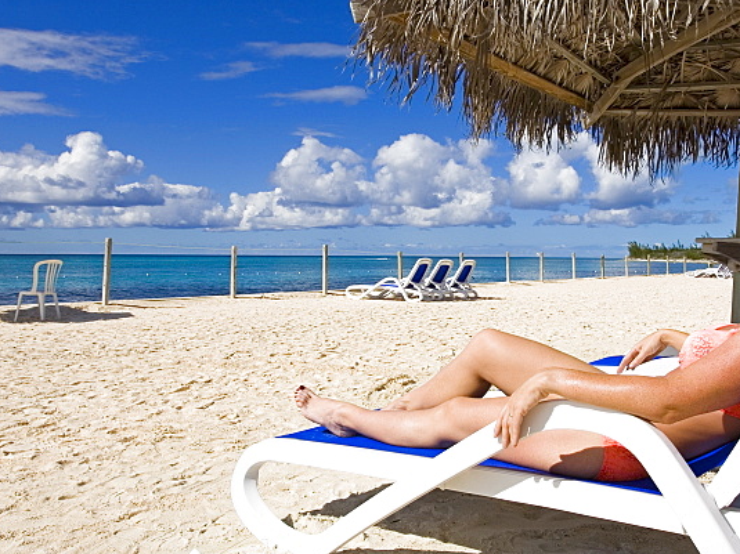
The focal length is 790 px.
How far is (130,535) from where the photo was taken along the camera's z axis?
8.55 ft

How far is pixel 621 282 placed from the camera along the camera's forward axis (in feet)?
78.8

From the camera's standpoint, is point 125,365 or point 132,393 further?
point 125,365

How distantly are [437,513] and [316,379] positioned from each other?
115 inches

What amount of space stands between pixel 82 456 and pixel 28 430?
69 centimetres

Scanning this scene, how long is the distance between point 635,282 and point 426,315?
1429 centimetres

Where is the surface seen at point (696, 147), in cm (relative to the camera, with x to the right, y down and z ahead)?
(290, -115, 679)

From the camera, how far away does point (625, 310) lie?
11.7 metres

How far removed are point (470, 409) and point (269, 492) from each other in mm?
1161

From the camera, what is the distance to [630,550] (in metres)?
2.28

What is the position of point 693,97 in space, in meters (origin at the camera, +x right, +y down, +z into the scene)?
(2.61, -1.45, 6.17)

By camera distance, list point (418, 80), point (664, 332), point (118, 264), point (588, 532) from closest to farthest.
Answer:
point (588, 532) < point (664, 332) < point (418, 80) < point (118, 264)

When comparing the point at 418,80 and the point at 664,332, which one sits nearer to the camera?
the point at 664,332

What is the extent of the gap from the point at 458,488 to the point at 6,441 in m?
2.69

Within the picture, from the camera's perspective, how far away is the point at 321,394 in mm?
5146

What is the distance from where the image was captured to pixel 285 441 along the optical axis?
2.46 metres

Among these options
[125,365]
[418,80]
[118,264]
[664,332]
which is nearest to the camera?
[664,332]

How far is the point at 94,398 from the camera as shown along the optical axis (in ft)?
16.4

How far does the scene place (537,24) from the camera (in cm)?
367

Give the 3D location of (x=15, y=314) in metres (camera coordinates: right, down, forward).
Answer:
(-4.49, 0.48, 10.51)

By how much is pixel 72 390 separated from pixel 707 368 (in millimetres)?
4480

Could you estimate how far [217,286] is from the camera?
37.4 m

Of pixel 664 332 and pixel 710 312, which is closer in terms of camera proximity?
pixel 664 332
